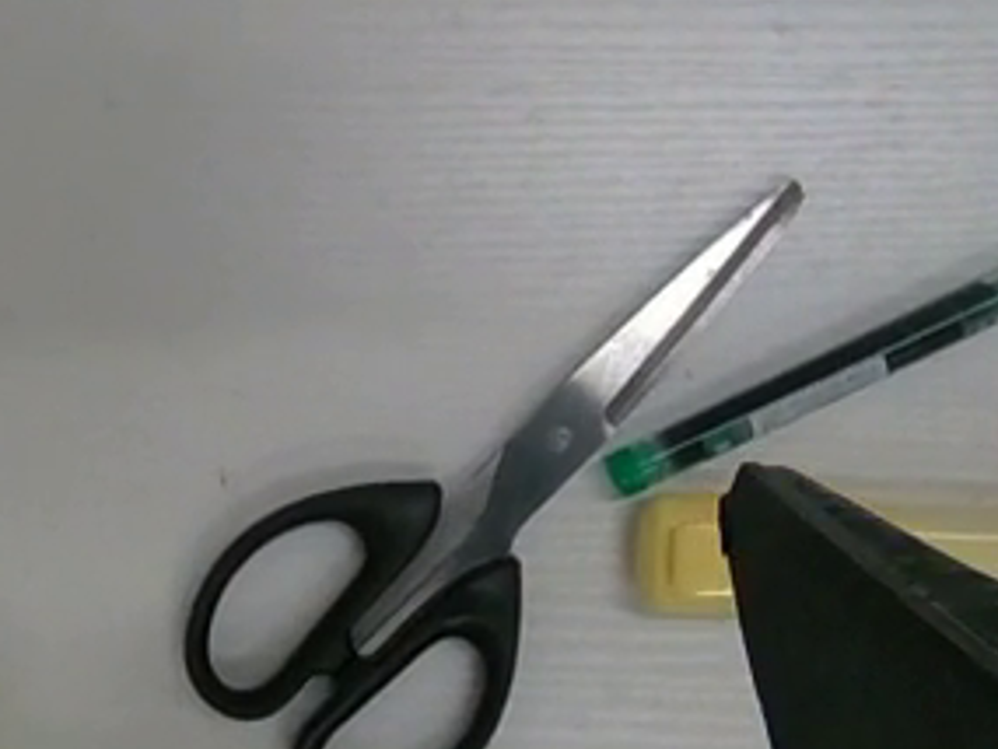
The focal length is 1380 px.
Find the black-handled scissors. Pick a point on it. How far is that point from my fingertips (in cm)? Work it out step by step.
Where the fingertips would meet: pixel (316, 494), depth ≈ 14.9 cm
Black-handled scissors: pixel (435, 586), depth ≈ 27.2 cm
Forward = object depth − fingertip depth = 27.2 − 14.9 = 12.3 cm
Right of the fingertips ≈ 1.9 cm
Down from the fingertips ≈ 3.2 cm
Distance = √(forward² + right² + down²) = √(12.3² + 1.9² + 3.2²) = 12.9 cm
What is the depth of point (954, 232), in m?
0.28
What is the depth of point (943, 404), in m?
0.28
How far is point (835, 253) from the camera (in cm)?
28.1
